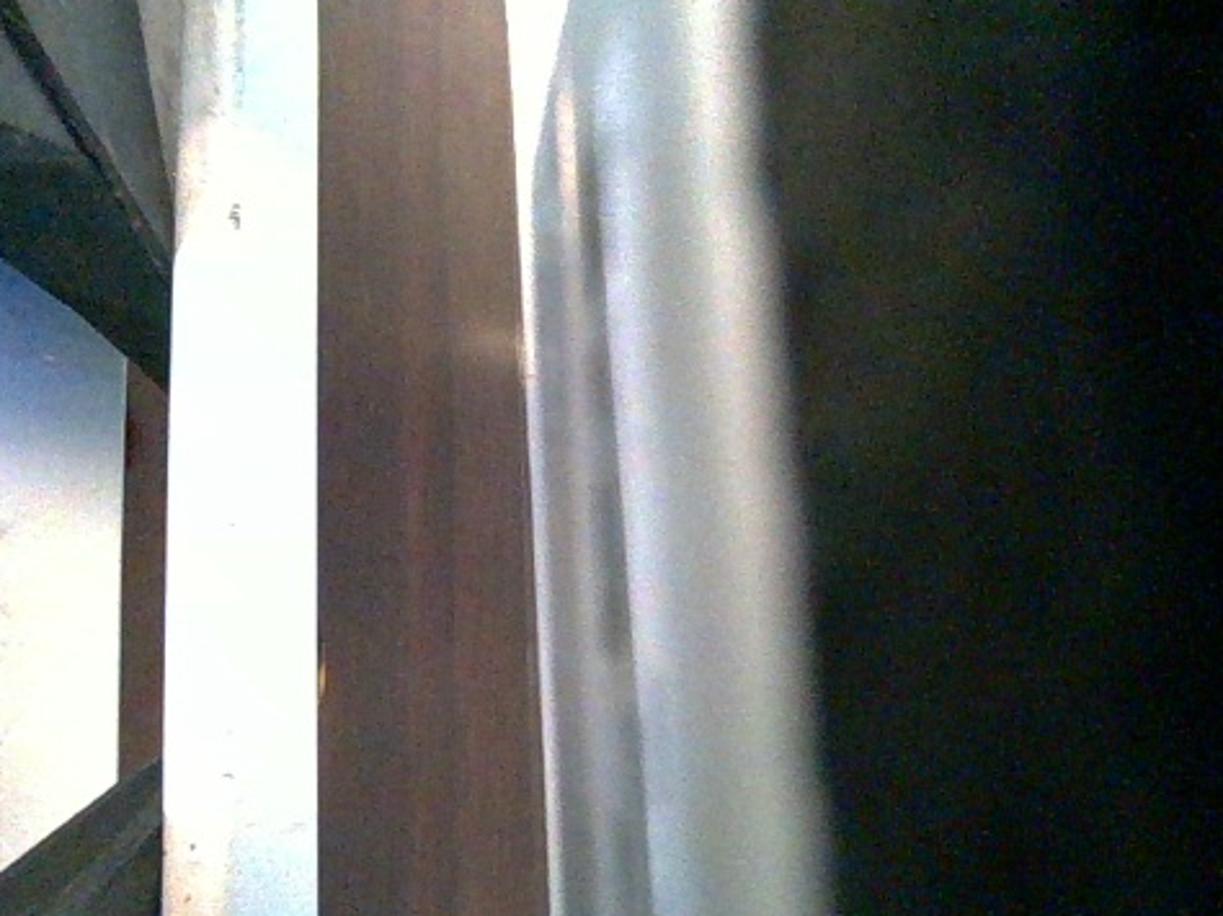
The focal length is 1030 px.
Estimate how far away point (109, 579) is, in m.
0.10
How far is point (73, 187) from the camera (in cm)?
7.7
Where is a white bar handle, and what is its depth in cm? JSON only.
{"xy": [243, 677], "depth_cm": 8.3}
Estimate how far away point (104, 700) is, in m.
0.10
